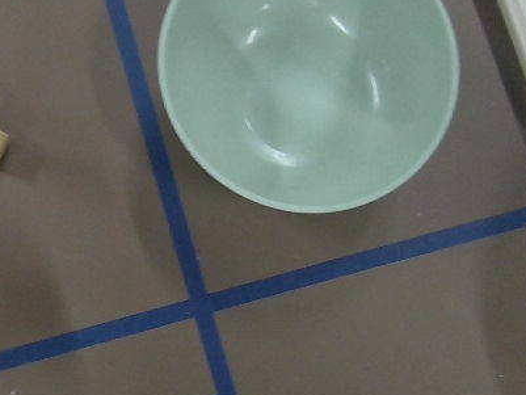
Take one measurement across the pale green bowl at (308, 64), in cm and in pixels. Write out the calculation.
Real size ≈ 13.1 cm
Edge pixels: (160, 82), (457, 82)
Apparent size = 457 - 160 = 297 px
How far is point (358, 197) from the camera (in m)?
0.271
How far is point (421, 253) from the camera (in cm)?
32.3
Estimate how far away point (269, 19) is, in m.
0.307
